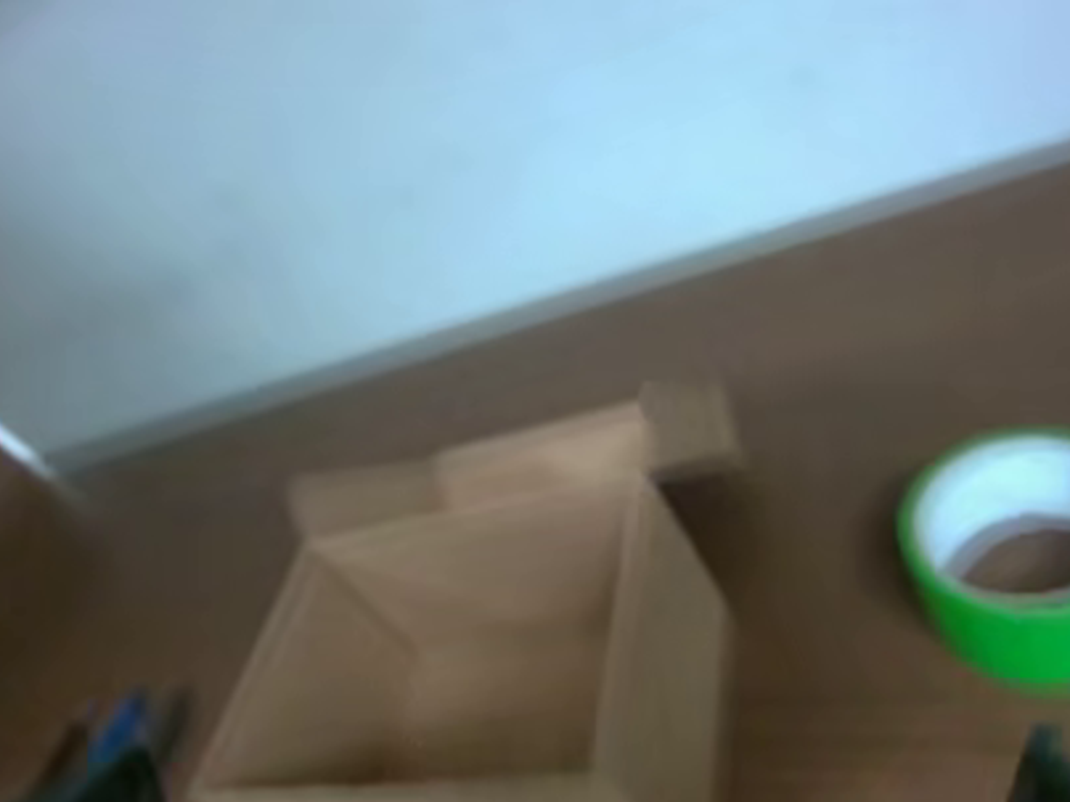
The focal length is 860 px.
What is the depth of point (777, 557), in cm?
42.3
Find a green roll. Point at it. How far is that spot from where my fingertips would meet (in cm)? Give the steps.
Where the fingertips would meet: pixel (586, 788), depth ≈ 9.5 cm
Green roll: pixel (1023, 480), depth ≈ 35.4 cm
Ahead = object depth - fingertip depth = 35.4 - 9.5 = 25.9 cm
Right of the fingertips ≈ 18.0 cm
Down from the fingertips ≈ -3.2 cm
Straight-line distance = sqrt(ahead^2 + right^2 + down^2) = sqrt(25.9^2 + 18.0^2 + (-3.2)^2) = 31.7 cm
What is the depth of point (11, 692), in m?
0.661
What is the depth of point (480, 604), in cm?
45.2
